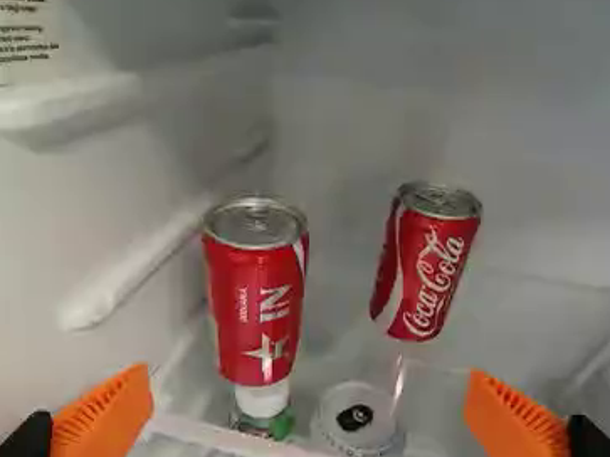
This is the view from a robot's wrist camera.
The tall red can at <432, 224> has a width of 5.3 cm.
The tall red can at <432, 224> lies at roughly 24.2 cm from the camera.
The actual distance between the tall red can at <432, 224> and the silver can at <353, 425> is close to 13.6 cm.
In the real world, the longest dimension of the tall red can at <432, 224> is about 11.0 cm.
